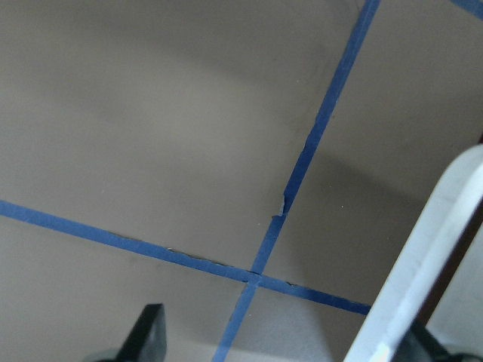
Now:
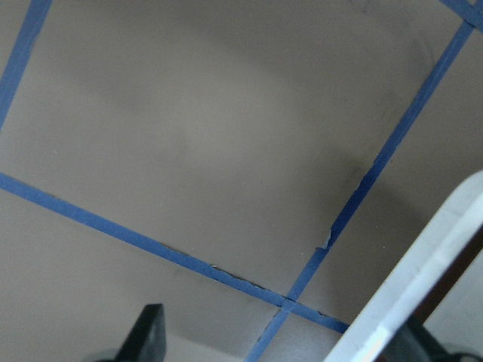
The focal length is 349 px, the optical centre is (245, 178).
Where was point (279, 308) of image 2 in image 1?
[245, 283]
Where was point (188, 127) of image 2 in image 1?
[116, 108]
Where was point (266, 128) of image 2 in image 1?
[197, 98]
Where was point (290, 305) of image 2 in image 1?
[256, 279]
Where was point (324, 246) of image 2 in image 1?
[280, 214]
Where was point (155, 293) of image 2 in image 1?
[113, 285]
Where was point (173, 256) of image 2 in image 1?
[125, 243]
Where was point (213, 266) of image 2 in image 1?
[169, 249]
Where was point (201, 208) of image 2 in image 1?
[145, 190]
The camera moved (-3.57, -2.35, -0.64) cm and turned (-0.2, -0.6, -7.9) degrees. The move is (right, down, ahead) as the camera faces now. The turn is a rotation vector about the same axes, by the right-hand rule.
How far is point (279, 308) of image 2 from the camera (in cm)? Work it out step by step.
Match in image 1: (245, 283)
Lens distortion: small
With the camera's turn undone = (245, 283) rotated by (0.2, 0.6, 7.9) degrees = (234, 281)
Shift in x = 234 - 279 = -45 px
Pixels from centre = 234 - 245 = -11 px
Depth = (focal length * move right - pixels from centre * move ahead) / shift = (349 * (-3.57) - (-11) * (-0.64)) / (-45) = (-1245.93 - 7.04) / (-45) = -1252.97 / (-45) = 27.8 cm
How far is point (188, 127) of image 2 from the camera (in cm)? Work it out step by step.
Match in image 1: (116, 108)
Lens distortion: small
With the camera's turn undone = (116, 108) rotated by (0.2, 0.6, 7.9) degrees = (131, 90)
Shift in x = 131 - 188 = -57 px
Pixels from centre = 131 - 245 = -114 px
Depth = (focal length * move right - pixels from centre * move ahead) / shift = (349 * (-3.57) - (-114) * (-0.64)) / (-57) = (-1245.93 - 72.96) / (-57) = -1318.89 / (-57) = 23.1 cm
